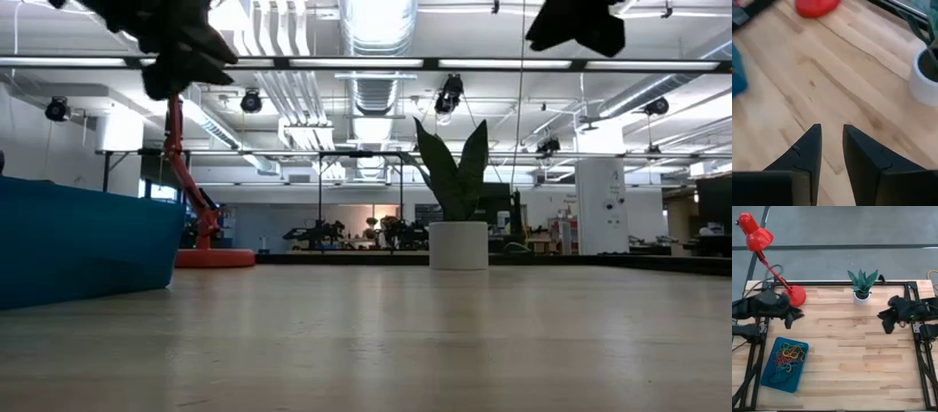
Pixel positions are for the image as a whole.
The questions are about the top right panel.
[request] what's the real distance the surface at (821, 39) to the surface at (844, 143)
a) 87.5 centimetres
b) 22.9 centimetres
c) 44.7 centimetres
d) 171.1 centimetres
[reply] c) 44.7 centimetres
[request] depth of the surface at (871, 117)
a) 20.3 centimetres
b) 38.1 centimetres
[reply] b) 38.1 centimetres
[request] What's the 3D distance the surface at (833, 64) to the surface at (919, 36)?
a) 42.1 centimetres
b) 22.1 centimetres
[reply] b) 22.1 centimetres
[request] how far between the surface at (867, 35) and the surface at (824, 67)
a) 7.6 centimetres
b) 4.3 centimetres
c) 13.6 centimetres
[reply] c) 13.6 centimetres
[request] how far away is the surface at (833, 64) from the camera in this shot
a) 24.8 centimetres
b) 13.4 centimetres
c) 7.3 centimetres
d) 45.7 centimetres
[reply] d) 45.7 centimetres
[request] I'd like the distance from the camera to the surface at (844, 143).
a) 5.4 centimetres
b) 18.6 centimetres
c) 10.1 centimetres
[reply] c) 10.1 centimetres
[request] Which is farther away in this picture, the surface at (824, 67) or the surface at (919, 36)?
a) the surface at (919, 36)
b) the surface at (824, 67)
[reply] b) the surface at (824, 67)
